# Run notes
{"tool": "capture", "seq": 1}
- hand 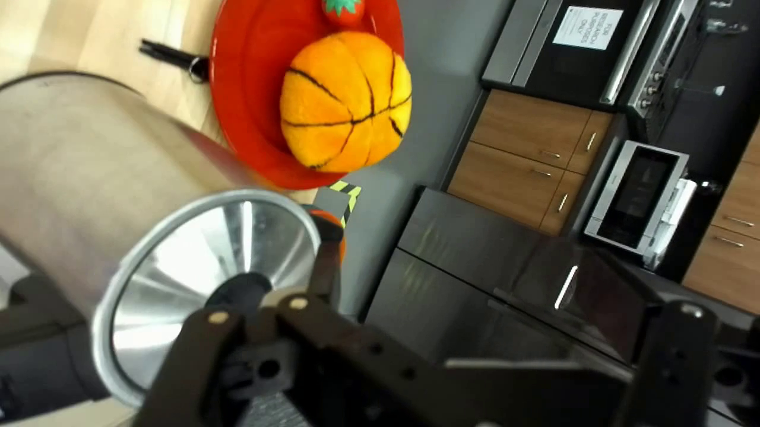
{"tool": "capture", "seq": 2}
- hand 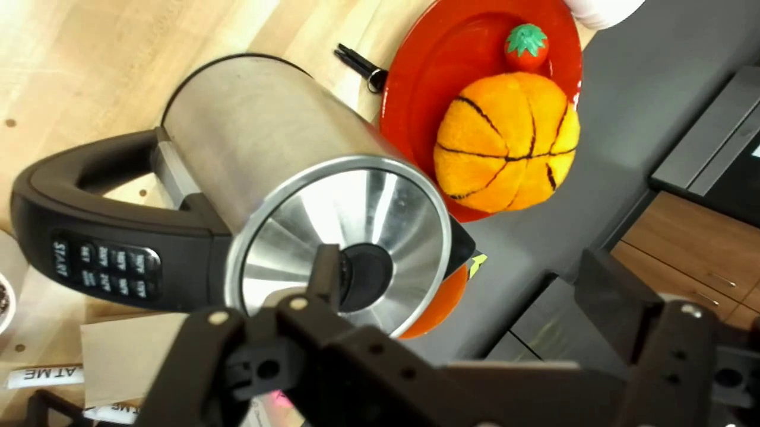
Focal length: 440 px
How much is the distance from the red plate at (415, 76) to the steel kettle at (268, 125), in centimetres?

about 23.4 cm

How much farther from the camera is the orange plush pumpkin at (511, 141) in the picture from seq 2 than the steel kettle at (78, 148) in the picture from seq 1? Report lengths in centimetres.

17.8 cm

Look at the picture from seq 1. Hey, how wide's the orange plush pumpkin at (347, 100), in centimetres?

about 13.3 cm

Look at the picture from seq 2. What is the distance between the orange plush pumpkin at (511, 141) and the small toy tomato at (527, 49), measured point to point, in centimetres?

about 11.1 cm

